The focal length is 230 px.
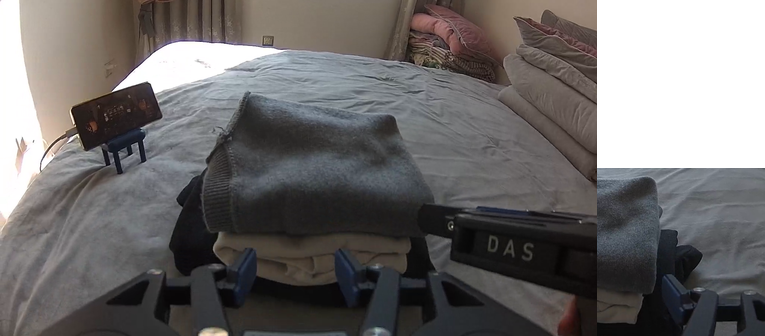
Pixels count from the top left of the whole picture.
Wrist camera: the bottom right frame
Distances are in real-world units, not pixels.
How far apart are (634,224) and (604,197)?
5.1 centimetres

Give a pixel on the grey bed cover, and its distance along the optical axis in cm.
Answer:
(762, 202), 47.6 cm

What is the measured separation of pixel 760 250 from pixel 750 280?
0.068m

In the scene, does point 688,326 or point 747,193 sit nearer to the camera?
point 688,326

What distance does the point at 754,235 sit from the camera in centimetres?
40.2

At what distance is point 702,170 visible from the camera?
0.582 m

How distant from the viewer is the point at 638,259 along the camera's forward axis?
0.696ft

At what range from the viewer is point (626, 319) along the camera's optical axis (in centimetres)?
23.1

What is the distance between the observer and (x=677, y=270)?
0.975ft

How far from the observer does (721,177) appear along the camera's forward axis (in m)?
0.553

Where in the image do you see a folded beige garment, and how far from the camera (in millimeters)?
(612, 304), 230 millimeters

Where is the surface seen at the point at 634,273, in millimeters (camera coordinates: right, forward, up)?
(-42, 212, -21)

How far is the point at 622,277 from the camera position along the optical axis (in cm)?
21.2

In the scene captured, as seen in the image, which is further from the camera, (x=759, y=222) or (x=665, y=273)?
(x=759, y=222)

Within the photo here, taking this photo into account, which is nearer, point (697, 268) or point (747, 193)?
point (697, 268)

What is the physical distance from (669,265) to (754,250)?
164mm

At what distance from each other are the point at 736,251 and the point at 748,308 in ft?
0.977

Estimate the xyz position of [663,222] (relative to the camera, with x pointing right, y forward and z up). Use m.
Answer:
(-0.032, 0.427, 0.054)

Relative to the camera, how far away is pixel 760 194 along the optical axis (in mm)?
498
